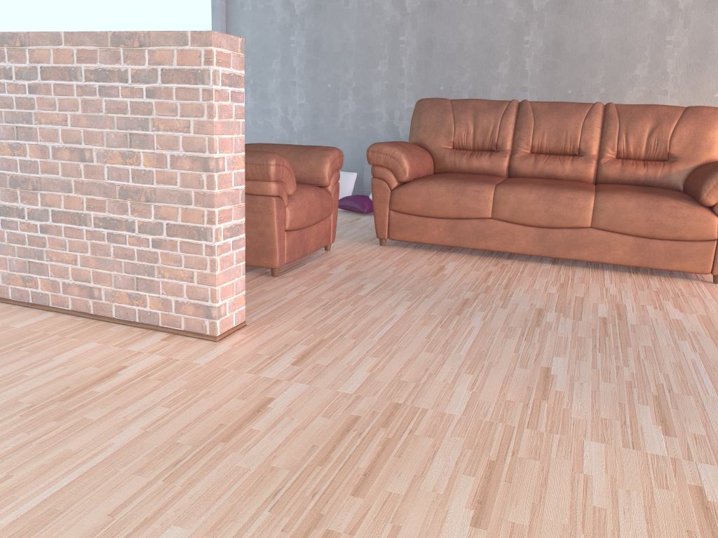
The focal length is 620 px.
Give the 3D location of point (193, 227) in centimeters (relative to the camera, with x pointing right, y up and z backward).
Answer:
(-58, 15, -217)

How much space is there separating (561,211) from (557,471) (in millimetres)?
2303

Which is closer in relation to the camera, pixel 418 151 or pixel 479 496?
pixel 479 496

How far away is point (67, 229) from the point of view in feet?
7.79

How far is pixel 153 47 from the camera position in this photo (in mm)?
2076

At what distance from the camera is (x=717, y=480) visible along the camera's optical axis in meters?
1.49

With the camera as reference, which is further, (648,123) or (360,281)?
(648,123)

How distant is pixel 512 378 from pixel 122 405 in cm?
120

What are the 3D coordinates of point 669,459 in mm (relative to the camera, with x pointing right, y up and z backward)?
(786, -481, -1573)

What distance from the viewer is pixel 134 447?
4.99 feet

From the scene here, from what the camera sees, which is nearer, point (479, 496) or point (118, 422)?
point (479, 496)

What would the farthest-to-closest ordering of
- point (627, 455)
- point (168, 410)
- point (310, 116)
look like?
point (310, 116), point (168, 410), point (627, 455)

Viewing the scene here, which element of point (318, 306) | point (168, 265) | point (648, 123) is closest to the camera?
point (168, 265)

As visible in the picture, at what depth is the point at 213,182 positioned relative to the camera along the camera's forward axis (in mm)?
2105

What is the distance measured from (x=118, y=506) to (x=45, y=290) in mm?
1453

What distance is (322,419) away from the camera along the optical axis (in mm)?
1704

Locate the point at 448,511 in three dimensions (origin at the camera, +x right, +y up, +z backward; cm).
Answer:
(19, -52, -133)

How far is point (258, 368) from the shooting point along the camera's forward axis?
2018 millimetres

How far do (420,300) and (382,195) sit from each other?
122 centimetres

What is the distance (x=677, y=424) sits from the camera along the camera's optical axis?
176 centimetres

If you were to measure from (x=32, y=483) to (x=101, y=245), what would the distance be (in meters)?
1.14

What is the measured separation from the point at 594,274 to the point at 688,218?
56 centimetres

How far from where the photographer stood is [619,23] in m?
4.79
